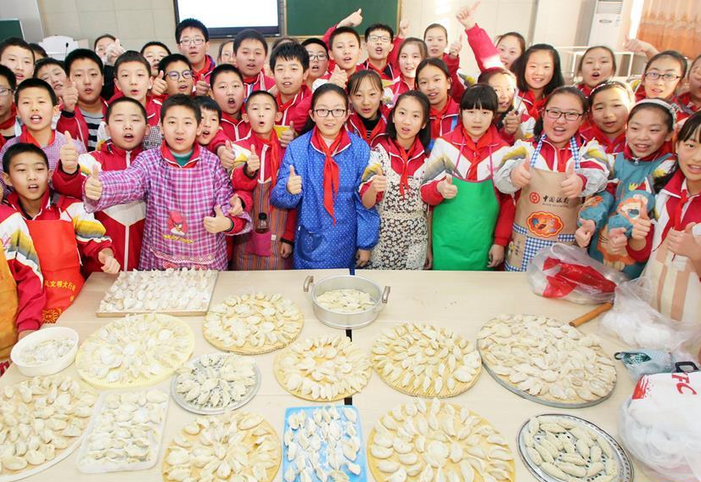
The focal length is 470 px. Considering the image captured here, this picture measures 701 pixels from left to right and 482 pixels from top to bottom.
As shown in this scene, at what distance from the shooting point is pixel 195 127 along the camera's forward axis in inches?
78.6

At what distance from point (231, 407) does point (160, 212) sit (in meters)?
1.09

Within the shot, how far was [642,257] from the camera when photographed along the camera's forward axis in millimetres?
1782

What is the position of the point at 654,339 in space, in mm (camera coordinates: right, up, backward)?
(981, -319, -1482)

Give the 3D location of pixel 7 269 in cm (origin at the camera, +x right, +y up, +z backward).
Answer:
(-122, -10, -169)

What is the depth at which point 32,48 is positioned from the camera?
322cm

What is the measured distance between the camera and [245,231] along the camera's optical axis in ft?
6.90

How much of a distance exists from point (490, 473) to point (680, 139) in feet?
4.34

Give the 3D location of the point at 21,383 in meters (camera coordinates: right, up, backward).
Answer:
(-0.94, -0.41, -1.35)

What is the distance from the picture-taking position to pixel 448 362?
1.42 meters

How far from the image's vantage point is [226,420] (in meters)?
1.24

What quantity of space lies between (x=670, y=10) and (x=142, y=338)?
5592 millimetres

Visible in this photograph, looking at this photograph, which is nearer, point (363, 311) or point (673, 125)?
point (363, 311)

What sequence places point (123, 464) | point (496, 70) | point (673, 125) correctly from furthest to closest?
point (496, 70) → point (673, 125) → point (123, 464)

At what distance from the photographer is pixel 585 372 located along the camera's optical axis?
4.55 ft

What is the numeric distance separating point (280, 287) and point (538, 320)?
3.19ft

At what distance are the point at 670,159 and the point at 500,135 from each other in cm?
80

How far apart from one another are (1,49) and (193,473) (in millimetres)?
2940

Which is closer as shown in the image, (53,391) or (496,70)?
(53,391)

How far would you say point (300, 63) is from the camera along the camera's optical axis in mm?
2538

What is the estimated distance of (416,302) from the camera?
5.80ft

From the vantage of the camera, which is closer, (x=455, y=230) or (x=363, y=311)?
(x=363, y=311)

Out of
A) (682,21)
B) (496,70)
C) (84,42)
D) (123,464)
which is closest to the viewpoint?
(123,464)
